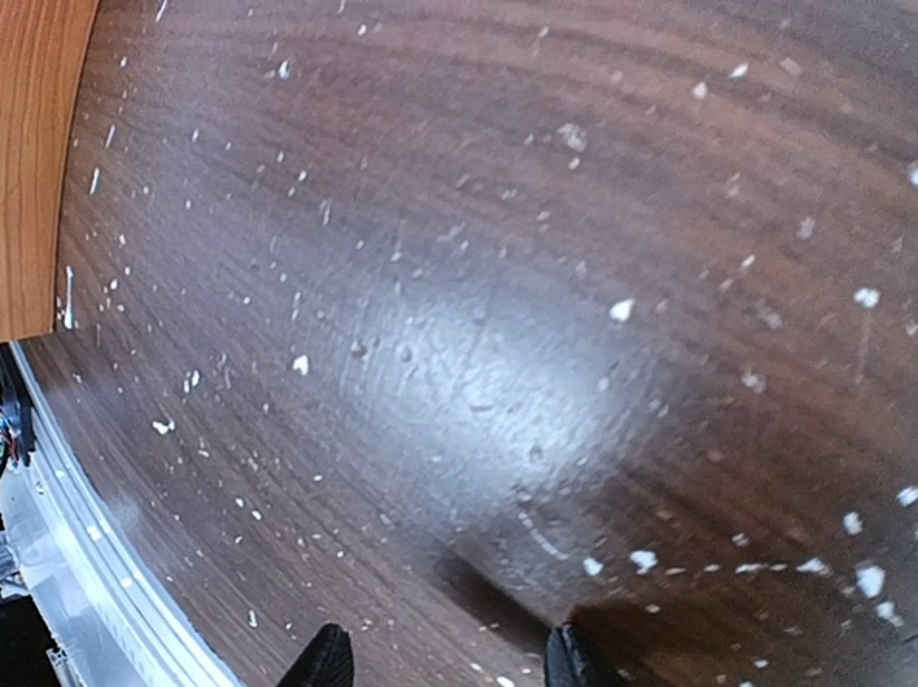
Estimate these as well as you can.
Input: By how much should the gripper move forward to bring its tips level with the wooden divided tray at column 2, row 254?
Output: 0.128 m.
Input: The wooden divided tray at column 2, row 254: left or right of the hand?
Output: Left.
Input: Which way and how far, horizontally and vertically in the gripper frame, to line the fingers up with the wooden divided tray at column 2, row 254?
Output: Left 0.209 m, up 0.063 m.
